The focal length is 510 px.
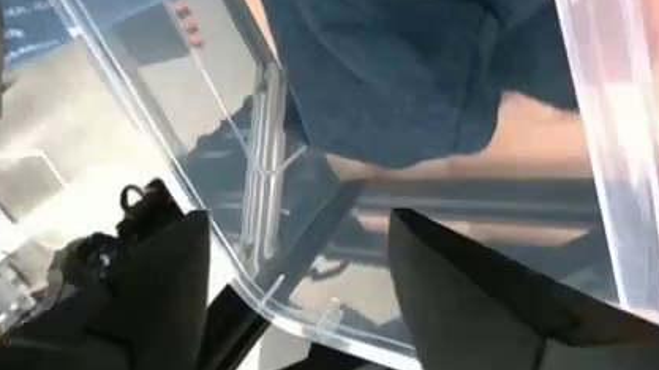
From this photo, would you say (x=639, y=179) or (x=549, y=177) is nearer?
(x=639, y=179)

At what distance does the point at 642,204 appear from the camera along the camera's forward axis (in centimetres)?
19.5

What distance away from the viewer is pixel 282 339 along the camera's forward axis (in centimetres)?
34.8

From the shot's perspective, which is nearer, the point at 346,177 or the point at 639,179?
the point at 639,179

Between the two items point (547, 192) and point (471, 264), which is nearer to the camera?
point (471, 264)

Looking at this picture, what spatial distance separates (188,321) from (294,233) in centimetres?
26.0

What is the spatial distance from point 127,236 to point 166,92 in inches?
11.22

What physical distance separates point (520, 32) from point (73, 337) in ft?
0.786

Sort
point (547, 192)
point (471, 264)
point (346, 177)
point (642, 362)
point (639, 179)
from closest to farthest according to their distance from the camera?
point (642, 362) < point (471, 264) < point (639, 179) < point (547, 192) < point (346, 177)

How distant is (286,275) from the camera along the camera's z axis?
342mm

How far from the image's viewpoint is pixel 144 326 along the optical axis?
0.208 ft

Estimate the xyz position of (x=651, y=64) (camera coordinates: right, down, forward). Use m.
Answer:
(0.143, -0.055, 0.245)

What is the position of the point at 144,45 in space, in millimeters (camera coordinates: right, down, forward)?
(-98, -74, 259)

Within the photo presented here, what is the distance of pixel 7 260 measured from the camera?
486.8 cm

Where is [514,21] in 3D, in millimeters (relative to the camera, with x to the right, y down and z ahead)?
(84, -76, 244)

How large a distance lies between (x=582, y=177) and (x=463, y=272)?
238 mm

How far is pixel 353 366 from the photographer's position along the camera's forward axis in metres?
0.372

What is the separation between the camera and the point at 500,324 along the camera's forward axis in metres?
0.071

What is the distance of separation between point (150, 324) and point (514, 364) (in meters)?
0.046

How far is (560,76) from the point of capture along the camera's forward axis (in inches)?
9.85

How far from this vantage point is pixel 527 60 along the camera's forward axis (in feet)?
0.823

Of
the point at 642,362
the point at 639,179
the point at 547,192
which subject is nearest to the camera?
the point at 642,362
